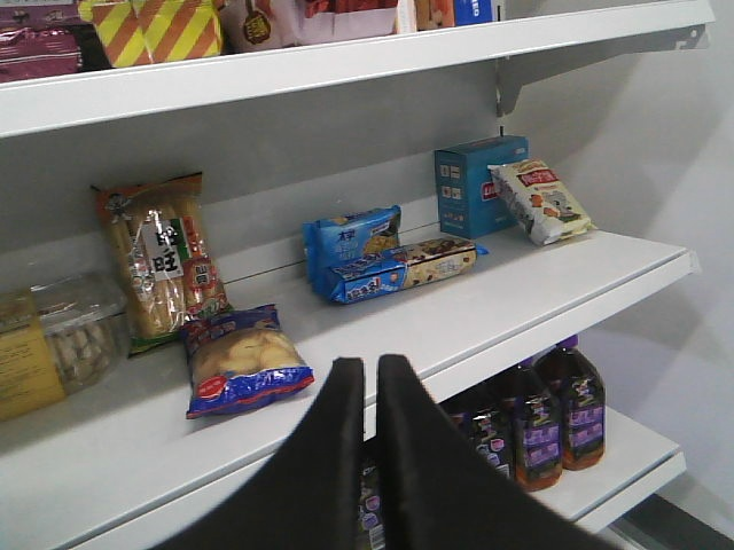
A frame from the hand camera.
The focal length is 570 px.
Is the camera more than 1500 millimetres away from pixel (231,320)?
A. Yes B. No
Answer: B.
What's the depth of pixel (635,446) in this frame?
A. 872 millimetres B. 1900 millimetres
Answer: A.
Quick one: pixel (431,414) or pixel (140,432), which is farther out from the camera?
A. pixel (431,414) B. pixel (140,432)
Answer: B.
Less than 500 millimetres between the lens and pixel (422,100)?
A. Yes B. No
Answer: B.
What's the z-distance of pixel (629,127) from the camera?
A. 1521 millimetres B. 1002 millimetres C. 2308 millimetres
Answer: B.
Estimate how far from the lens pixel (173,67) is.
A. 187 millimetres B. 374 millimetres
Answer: B.
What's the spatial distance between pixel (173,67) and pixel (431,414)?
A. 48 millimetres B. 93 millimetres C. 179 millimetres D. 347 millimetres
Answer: D.
